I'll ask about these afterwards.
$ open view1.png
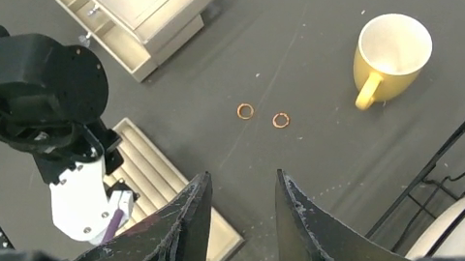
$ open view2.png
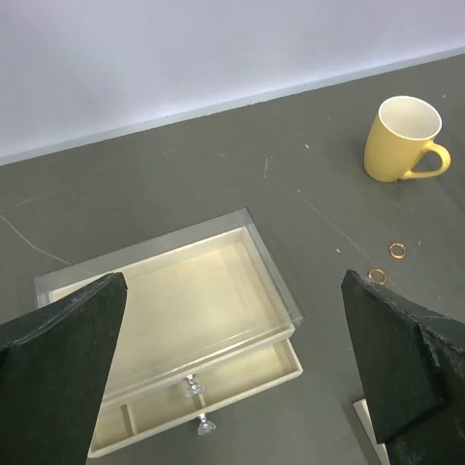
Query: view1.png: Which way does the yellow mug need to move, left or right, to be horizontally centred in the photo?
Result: left
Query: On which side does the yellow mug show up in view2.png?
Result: right
